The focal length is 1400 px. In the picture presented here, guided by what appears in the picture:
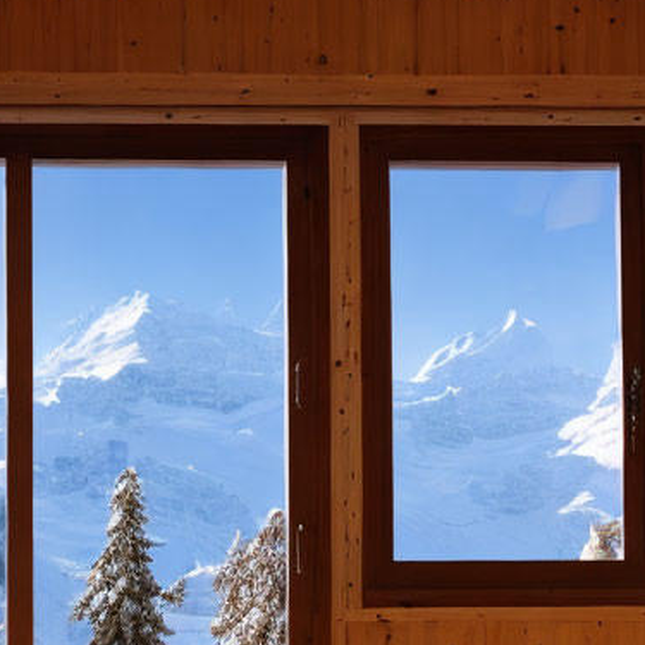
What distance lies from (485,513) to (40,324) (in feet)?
4.77

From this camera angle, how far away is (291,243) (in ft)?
14.1

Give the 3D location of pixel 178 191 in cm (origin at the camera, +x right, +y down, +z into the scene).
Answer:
(-43, -39, 432)

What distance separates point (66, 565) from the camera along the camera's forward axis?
420 centimetres

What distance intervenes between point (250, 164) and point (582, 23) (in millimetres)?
1088

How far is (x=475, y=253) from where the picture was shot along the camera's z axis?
4.27 meters

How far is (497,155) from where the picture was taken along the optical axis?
426cm

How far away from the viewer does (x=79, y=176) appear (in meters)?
4.33

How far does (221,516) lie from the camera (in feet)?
13.8

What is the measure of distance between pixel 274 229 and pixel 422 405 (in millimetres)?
699

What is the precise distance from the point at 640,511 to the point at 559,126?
3.91ft

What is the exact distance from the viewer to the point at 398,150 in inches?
168

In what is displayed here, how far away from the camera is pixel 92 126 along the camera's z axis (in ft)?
14.1

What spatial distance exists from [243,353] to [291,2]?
1.05 m

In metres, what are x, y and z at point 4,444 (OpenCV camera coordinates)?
(-0.95, 0.37, 4.26)

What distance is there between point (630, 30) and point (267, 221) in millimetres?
1239

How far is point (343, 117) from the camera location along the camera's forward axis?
4234mm

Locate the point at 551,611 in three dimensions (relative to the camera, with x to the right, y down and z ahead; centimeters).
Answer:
(67, 85, 403)
